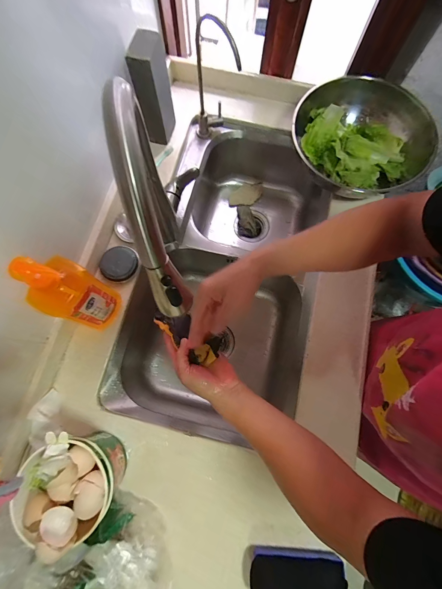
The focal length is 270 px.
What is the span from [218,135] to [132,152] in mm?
594

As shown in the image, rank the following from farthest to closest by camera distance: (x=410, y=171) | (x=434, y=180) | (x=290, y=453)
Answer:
(x=434, y=180), (x=410, y=171), (x=290, y=453)

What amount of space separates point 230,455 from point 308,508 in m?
0.205

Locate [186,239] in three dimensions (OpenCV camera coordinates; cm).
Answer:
(-8.3, -13.3, 66.4)

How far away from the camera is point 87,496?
0.374 metres

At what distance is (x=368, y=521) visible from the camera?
0.307m

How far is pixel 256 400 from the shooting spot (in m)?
0.421

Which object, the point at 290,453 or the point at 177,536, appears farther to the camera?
the point at 177,536

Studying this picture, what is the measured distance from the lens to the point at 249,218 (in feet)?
2.838

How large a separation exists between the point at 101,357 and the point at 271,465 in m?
0.384

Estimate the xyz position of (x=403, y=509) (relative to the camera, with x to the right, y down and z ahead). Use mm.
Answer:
(216, 255, 322)

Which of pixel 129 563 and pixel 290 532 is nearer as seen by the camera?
pixel 129 563

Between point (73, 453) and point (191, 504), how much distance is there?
0.780 ft

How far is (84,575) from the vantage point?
15.00 inches

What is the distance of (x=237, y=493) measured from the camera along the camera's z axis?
49.4 centimetres

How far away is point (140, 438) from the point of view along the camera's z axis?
1.676 ft

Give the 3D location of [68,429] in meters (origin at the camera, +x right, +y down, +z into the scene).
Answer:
(-0.290, 0.256, 0.517)

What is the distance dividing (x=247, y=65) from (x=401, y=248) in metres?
1.755

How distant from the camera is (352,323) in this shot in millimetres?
592

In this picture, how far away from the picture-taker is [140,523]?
1.510 ft

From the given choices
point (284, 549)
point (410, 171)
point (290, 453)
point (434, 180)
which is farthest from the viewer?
point (434, 180)

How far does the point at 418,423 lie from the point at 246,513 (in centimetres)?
36.1

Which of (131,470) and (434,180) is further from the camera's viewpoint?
(434,180)
